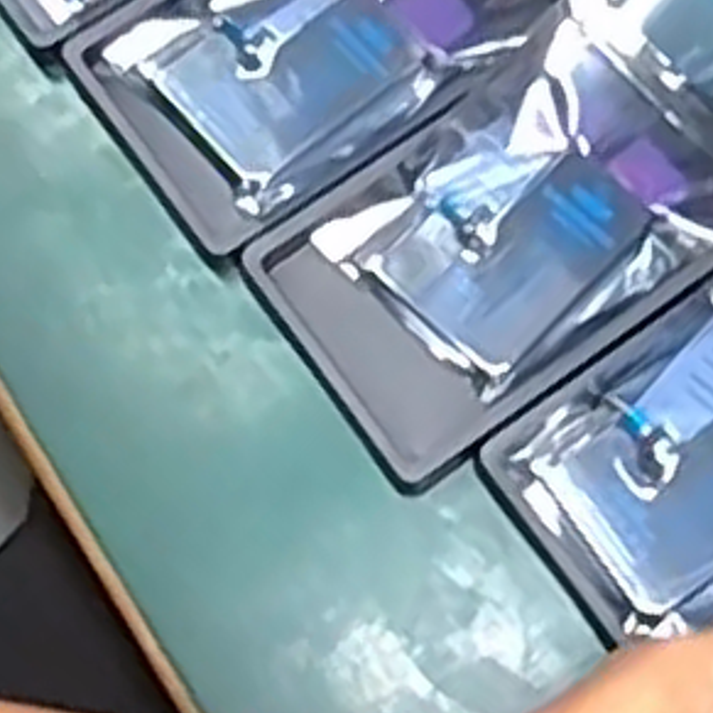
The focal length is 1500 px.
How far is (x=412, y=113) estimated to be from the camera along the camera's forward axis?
482 millimetres

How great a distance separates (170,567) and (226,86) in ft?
0.51

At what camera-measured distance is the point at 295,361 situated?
470 mm

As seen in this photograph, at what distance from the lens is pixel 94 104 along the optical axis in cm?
49.4

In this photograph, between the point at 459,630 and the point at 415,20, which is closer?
the point at 459,630

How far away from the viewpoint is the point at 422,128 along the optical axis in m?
0.48

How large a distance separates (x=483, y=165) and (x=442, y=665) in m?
0.16

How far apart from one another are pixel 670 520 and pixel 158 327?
16.8 cm

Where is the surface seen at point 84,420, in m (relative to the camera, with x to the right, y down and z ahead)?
(-0.083, 0.019, 0.466)

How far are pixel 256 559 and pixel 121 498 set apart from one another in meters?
0.04

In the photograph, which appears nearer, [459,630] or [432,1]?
[459,630]

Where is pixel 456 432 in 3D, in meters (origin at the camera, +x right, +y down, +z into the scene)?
(0.030, 0.023, 0.451)

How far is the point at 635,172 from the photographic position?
0.47 m

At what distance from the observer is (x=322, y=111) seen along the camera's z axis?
1.599 feet

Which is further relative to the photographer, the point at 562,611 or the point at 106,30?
the point at 106,30

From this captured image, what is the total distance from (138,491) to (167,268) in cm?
7.1

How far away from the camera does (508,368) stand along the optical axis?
45.9 centimetres

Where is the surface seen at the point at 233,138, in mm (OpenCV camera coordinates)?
(-40, -71, 488)

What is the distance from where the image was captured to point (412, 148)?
479 mm

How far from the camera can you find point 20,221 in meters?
0.49

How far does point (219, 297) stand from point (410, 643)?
0.403ft
